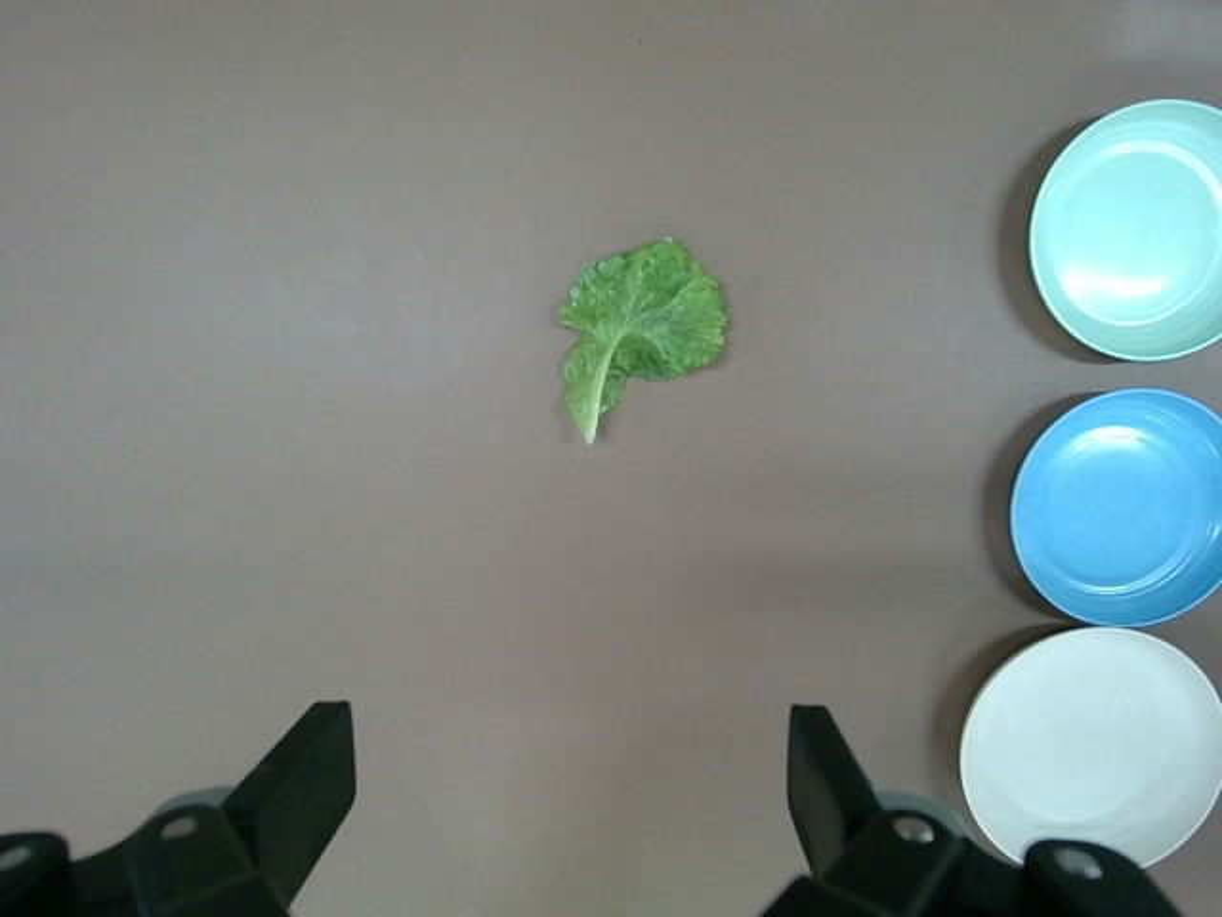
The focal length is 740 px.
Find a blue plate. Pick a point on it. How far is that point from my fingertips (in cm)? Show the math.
Where the fingertips would meet: at (570, 746), depth ≈ 16.4 cm
Blue plate: at (1123, 509), depth ≈ 61.3 cm
Ahead = object depth - fingertip depth = 61.3 - 16.4 = 44.9 cm
Right of the fingertips ≈ 43.4 cm
Down from the fingertips ≈ -2.7 cm
Distance = √(ahead² + right² + down²) = √(44.9² + 43.4² + (-2.7)²) = 62.5 cm
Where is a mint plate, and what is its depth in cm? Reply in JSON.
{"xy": [1135, 232], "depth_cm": 58.9}
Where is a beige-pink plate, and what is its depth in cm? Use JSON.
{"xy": [1079, 746], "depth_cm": 63.7}
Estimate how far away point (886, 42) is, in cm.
58.1
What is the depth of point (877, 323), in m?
0.605
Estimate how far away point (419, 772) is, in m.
0.645
